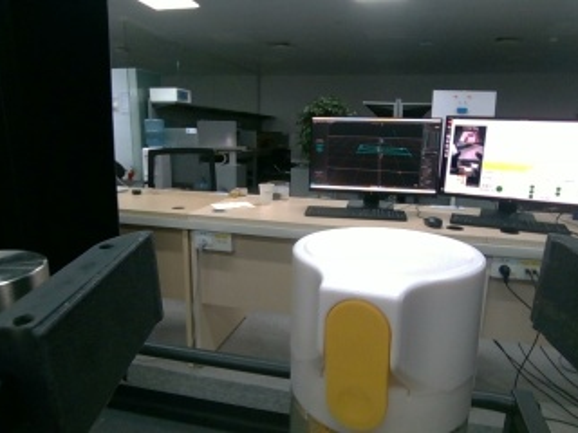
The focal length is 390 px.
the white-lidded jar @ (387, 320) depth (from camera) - 0.1 m
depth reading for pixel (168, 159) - 2.5 m
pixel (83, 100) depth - 1.2 m
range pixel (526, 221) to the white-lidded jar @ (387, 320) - 1.7 m
